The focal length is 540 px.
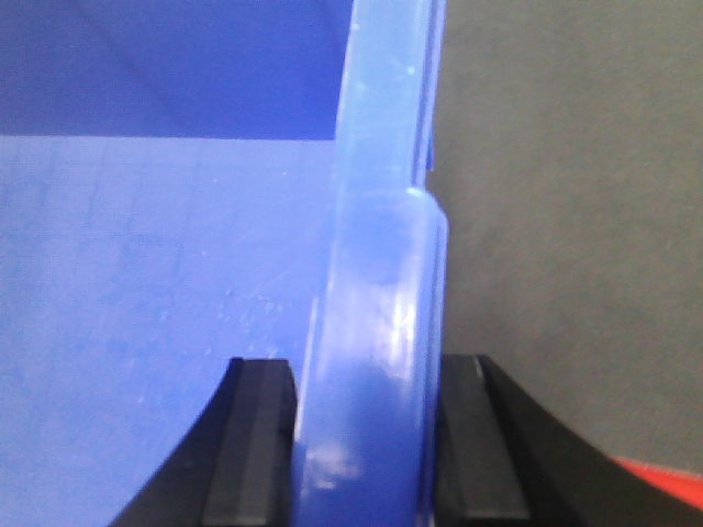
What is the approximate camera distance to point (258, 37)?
0.739ft

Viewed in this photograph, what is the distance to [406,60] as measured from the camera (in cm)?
10.4

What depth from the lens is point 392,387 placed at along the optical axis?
0.09 metres

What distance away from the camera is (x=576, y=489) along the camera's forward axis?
0.07 m

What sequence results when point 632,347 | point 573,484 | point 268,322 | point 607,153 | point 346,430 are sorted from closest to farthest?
point 573,484, point 346,430, point 268,322, point 632,347, point 607,153

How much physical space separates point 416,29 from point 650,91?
0.58m

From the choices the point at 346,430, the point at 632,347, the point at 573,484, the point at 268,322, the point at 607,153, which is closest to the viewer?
the point at 573,484

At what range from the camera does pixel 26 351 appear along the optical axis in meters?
0.29

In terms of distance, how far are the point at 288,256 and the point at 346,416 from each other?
206 millimetres

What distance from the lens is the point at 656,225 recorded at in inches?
20.12

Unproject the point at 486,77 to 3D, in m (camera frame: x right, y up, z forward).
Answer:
(0.155, 0.193, 0.623)

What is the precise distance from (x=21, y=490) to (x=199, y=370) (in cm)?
10.8

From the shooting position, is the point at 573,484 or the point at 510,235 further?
the point at 510,235

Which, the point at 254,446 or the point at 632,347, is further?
the point at 632,347

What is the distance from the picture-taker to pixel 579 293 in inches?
19.37

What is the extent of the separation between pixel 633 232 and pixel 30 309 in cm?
49.1

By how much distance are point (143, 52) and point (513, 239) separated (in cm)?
40.0

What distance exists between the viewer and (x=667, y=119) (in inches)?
22.31

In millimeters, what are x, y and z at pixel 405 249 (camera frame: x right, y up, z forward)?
(10, -1, 96)

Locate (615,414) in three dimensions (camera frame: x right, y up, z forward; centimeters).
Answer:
(21.4, -13.6, 44.2)

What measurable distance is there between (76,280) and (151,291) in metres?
0.05

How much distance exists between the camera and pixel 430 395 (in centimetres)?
9.3

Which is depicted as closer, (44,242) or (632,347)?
(44,242)
